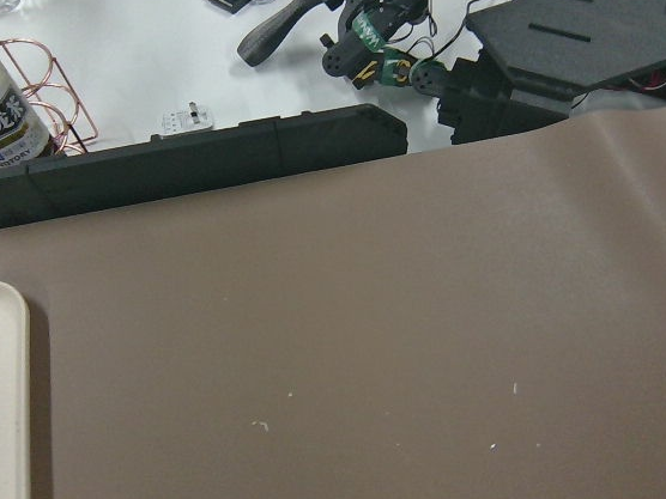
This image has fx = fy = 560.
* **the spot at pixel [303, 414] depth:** 366 mm
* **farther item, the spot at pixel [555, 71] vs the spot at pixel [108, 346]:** the spot at pixel [555, 71]
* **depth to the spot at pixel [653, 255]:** 417 mm
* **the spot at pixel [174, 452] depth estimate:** 356 mm
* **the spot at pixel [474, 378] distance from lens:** 375 mm
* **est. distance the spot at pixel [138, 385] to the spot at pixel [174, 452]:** 54 mm
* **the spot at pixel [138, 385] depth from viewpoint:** 378 mm
